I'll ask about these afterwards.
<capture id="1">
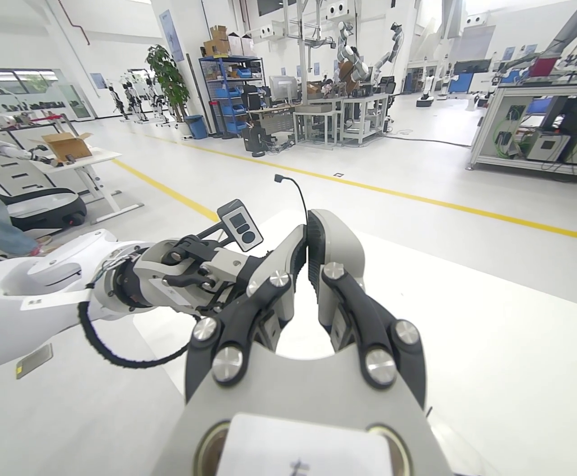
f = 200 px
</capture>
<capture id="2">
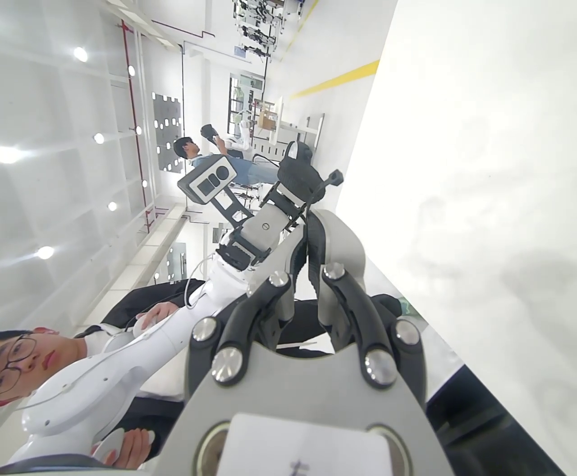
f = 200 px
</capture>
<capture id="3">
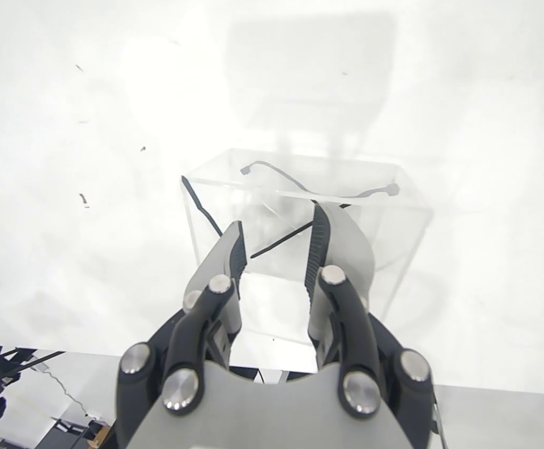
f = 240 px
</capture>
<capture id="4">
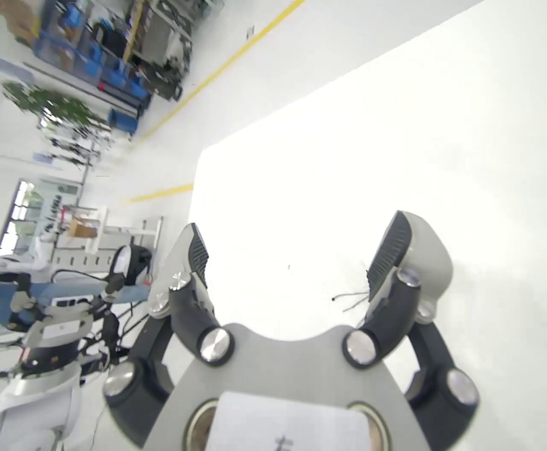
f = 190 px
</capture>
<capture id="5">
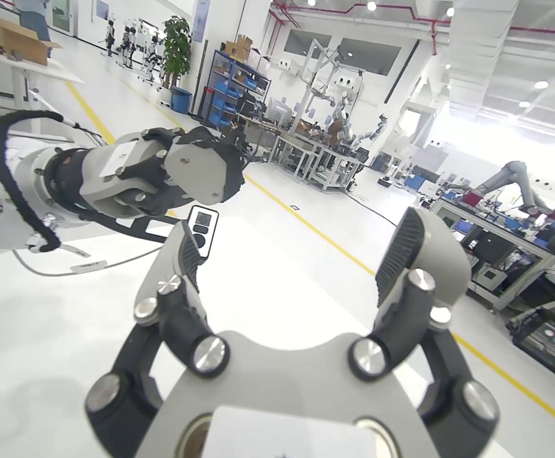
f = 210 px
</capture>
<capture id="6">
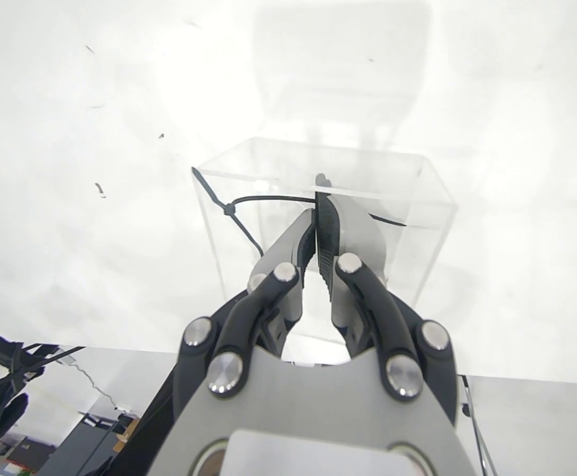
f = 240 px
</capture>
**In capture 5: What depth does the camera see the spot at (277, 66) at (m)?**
5.56

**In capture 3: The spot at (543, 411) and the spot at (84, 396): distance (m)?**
4.28

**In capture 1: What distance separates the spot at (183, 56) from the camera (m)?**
4.20

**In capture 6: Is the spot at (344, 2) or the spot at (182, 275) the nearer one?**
spot at (344, 2)

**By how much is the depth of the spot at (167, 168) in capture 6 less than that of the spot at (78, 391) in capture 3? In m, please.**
2.81

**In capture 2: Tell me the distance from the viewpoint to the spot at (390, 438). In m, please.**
0.05

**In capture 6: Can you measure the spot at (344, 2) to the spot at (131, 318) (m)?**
0.34

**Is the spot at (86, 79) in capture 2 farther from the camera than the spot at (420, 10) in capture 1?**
no

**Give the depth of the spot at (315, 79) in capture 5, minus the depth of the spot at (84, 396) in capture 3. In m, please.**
1.06

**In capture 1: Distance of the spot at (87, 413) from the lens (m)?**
0.83

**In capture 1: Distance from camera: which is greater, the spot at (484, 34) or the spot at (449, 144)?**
spot at (484, 34)

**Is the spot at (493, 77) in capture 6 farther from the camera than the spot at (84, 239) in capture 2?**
no

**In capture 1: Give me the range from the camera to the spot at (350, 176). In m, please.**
2.80

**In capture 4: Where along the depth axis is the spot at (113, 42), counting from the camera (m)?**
3.02

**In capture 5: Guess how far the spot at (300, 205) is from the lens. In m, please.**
3.10

